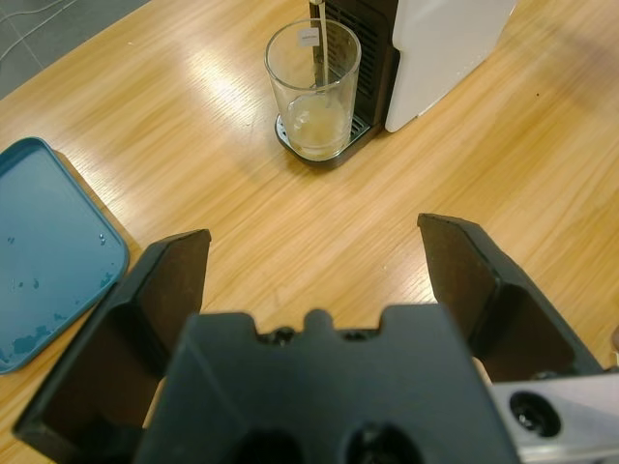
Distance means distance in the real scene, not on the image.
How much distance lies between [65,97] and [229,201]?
279mm

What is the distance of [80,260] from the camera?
11.25 inches

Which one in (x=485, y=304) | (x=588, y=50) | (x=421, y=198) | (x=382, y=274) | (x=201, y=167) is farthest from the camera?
(x=588, y=50)

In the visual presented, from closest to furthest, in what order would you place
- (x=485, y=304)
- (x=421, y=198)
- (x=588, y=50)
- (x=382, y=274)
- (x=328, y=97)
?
1. (x=485, y=304)
2. (x=328, y=97)
3. (x=382, y=274)
4. (x=421, y=198)
5. (x=588, y=50)

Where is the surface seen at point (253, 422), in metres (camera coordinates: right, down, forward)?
(-0.009, 0.025, 0.042)

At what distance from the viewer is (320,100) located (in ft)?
0.706

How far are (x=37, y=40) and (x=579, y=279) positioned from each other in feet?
8.144

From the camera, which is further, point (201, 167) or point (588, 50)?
point (588, 50)

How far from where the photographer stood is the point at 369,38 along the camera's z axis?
0.712 ft

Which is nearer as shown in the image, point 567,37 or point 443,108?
point 443,108

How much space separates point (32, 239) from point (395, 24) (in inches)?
15.51

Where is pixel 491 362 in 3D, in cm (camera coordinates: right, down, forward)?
(5.1, 3.2, 8.3)

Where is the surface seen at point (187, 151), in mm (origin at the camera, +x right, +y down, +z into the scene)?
(-145, -112, 322)

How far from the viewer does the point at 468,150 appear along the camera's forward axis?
0.303m

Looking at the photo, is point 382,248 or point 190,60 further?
point 190,60

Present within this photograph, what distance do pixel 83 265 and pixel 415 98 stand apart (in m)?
0.368

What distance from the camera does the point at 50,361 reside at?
25.7cm

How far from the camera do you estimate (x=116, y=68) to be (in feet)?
1.209

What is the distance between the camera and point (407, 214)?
0.284m

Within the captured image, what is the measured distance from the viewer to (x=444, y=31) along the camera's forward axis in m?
0.228

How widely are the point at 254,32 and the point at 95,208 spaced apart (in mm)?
295

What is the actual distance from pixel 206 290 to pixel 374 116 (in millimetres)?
232

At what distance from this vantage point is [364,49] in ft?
0.750
